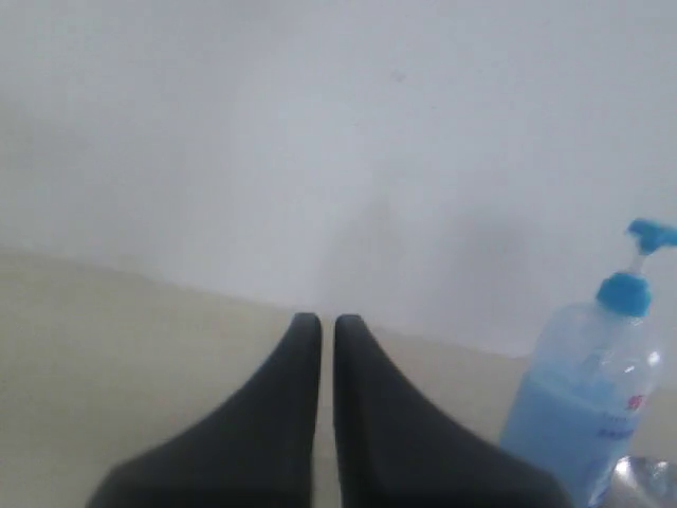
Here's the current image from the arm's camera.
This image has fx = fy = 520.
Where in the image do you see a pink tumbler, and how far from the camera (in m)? I can't see the pink tumbler here.
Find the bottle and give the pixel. (587, 423)
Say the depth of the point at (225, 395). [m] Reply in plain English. 0.501 m or so.
